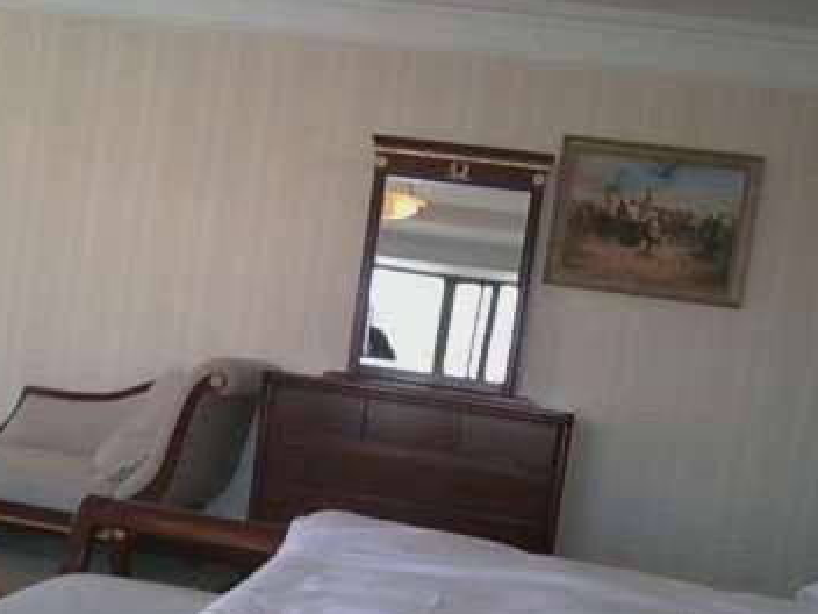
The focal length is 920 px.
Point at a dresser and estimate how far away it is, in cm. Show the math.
Location: (465, 463)
Edge pixels: (259, 443), (564, 477)
Apparent span = √((564 − 259)² + (477 − 443)²) = 307 px
Physical span ≈ 113.3 cm
Depth = focal length × physical span ÷ apparent span = 920 × 113.3 ÷ 307 = 339.5 cm
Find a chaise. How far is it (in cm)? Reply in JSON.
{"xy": [161, 440], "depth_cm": 321.5}
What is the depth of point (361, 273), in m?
3.786
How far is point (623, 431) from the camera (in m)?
3.750
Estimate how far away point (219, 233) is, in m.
3.904
